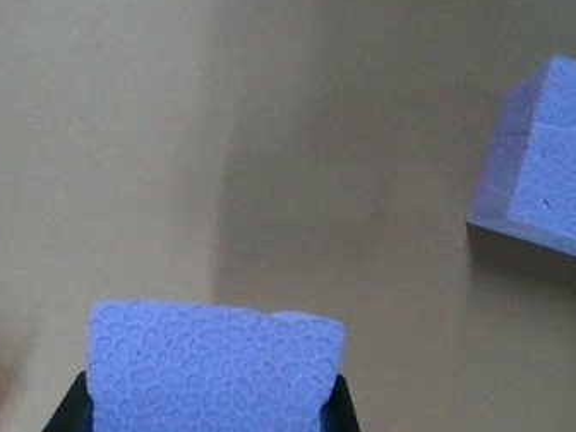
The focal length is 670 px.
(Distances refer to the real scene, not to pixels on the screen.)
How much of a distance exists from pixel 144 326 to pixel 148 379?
0.011 meters

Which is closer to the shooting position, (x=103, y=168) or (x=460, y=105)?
(x=103, y=168)

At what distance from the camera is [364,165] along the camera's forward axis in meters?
0.286

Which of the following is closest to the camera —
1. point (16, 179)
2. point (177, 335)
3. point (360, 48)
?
point (177, 335)

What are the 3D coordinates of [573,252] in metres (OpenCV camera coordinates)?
(0.119, 0.015, 0.284)

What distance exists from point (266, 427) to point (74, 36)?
194mm

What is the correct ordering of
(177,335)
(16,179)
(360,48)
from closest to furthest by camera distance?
1. (177,335)
2. (16,179)
3. (360,48)

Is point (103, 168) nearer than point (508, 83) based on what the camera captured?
Yes

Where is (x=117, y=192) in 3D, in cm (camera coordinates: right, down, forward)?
(-7.1, -1.0, 27.1)

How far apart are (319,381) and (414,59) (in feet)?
0.605

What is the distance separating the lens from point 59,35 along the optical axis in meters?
0.267

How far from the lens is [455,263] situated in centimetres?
29.1

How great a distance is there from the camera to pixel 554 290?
0.976ft

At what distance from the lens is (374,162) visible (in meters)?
0.286

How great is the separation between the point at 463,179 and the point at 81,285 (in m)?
0.168

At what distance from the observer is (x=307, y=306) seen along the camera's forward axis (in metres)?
0.282

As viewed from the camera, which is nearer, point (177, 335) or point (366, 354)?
point (177, 335)

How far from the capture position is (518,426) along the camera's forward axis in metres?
0.295

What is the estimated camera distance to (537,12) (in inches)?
11.68

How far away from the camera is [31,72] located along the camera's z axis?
266mm

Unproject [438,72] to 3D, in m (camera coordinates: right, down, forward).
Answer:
(0.065, -0.063, 0.290)

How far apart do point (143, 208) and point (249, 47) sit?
0.081 meters

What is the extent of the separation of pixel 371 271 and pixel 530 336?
0.076 meters
